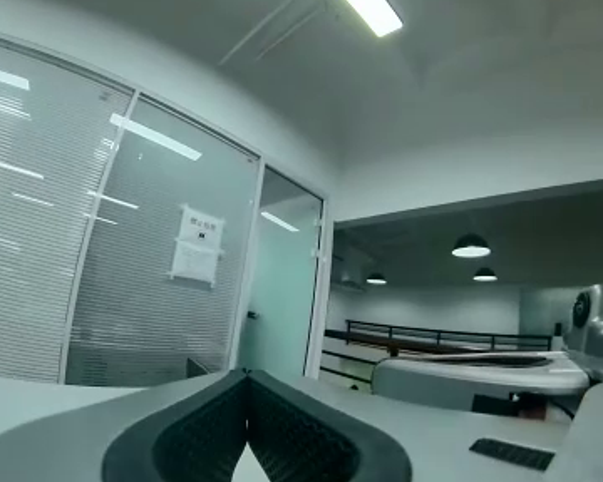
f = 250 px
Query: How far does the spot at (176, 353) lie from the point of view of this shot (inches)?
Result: 54.9 inches
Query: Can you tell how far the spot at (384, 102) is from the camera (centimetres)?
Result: 282.6 centimetres
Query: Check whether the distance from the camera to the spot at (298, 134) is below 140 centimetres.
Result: No
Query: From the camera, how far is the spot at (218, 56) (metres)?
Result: 1.840 metres
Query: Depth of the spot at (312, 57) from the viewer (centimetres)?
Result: 230.9 centimetres
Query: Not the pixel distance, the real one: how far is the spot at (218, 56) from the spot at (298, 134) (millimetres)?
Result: 1084 millimetres
